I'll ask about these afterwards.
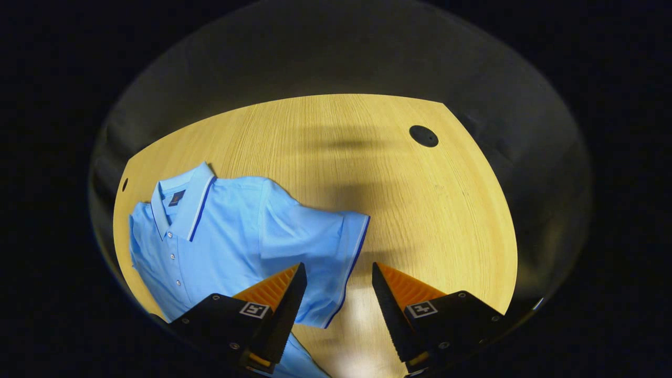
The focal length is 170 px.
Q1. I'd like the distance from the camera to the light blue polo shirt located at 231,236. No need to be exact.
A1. 144 mm.

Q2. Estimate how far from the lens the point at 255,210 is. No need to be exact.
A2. 157 mm.

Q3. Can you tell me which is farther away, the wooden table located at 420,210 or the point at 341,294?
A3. The wooden table located at 420,210.

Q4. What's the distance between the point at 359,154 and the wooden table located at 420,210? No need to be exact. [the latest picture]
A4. 106 mm.

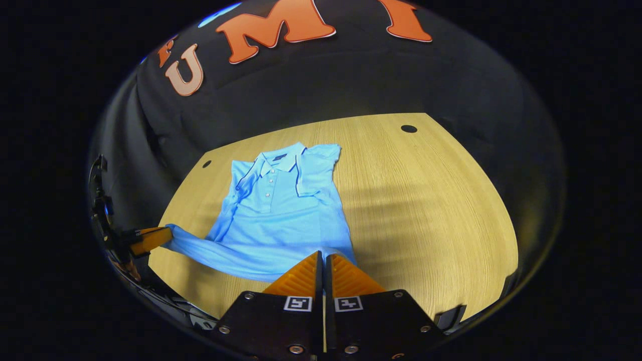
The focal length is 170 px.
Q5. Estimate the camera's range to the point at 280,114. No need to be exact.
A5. 522 mm.

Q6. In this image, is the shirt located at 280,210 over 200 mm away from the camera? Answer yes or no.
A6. Yes.

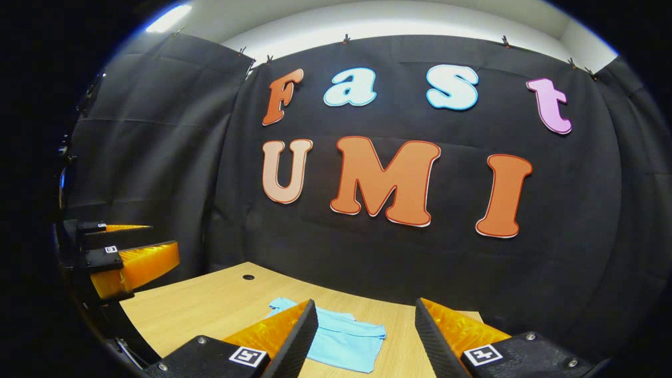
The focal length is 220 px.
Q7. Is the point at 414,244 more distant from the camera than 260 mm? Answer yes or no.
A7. Yes.

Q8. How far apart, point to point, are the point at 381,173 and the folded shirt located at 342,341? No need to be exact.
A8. 586 mm.

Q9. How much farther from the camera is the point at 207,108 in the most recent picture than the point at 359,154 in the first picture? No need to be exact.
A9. 666 mm.

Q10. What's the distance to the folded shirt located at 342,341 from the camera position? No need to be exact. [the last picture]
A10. 415 mm.

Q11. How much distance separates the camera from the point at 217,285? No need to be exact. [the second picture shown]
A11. 201 mm.

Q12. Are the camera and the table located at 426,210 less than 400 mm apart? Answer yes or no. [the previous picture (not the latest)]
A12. Yes.

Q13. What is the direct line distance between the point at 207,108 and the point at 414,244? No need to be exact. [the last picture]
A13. 1160 mm.

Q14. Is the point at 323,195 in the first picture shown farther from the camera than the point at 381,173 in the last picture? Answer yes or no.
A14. No.

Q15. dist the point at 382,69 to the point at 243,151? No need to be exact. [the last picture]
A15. 747 mm.

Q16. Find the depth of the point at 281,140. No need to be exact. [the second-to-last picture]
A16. 520 mm.

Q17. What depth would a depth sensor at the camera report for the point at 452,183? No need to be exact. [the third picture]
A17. 589 mm.

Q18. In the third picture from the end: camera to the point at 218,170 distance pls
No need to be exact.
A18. 188 mm.

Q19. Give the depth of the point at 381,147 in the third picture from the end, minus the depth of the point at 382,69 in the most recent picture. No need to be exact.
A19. -517 mm.

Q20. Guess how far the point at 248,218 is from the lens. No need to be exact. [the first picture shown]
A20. 153 mm.

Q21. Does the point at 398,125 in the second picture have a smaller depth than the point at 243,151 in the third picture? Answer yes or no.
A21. Yes.

